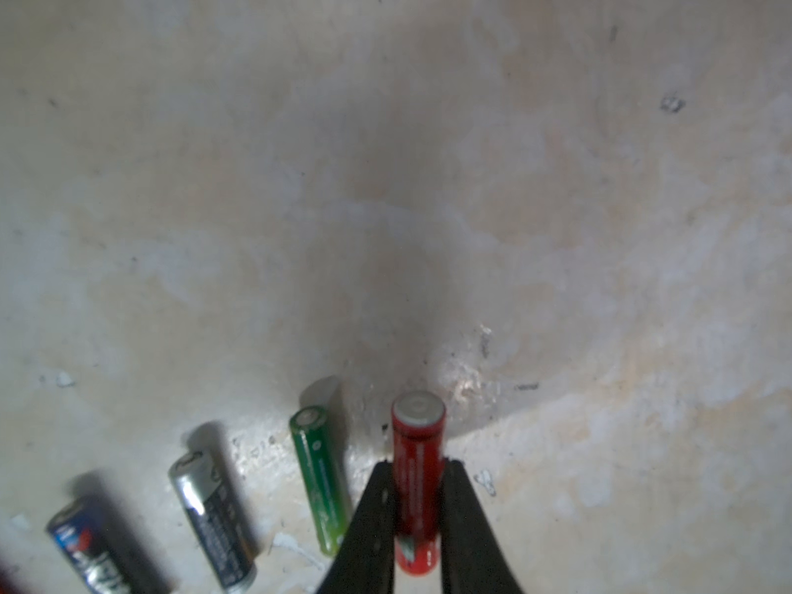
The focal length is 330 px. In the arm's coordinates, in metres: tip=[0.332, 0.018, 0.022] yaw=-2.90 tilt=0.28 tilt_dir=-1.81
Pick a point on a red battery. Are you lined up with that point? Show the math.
Red battery: at (417, 493)
Where the gripper would land: (419, 485)
Error right in the picture ≈ -0.003 m
Error up in the picture ≈ 0.009 m (as if seen from straight overhead; perspective puts the point's pixel below the landing spot)
Picture right, in the arm's axes = (cos(yaw), sin(yaw)) = (cos(-2.90), sin(-2.90)) = (-0.971, -0.239)
Picture up, in the arm's axes = (-sin(yaw), cos(yaw)) = (0.239, -0.971)
Move = error right × picture right + error up × picture up = -0.003 × (-0.971, -0.239) + 0.009 × (0.239, -0.971) = (0.005, -0.008) m
New position = tip + move = (0.332, 0.018) + (0.005, -0.008) = (0.337, 0.010) m
Length of the move = √(0.005² + (-0.008)²) = 0.009 m
Lined up (within 0.02 m)? 0.009 < 0.02, so yes
